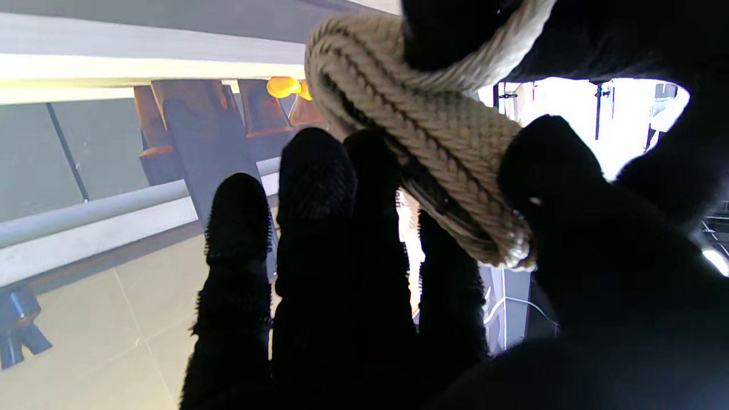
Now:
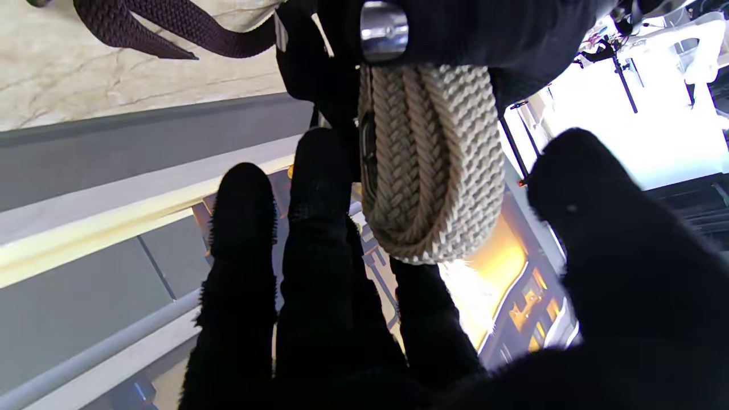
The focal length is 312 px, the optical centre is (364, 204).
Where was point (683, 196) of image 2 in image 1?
hidden
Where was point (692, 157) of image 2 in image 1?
hidden
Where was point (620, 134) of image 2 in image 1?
hidden
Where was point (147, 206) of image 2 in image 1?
[70, 66]
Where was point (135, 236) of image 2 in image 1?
[44, 102]
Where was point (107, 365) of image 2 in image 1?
out of view
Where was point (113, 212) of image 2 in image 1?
[15, 58]
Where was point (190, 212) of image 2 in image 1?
[130, 93]
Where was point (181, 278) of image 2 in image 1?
[103, 175]
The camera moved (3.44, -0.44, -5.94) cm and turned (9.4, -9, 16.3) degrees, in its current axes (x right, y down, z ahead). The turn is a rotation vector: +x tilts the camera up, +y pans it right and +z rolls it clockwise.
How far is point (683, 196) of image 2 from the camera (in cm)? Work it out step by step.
In image 1: hidden, so can't triangulate
Depth ~ 375.2 cm
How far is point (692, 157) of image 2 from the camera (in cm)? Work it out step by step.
In image 1: hidden, so can't triangulate
Depth ~ 344.9 cm
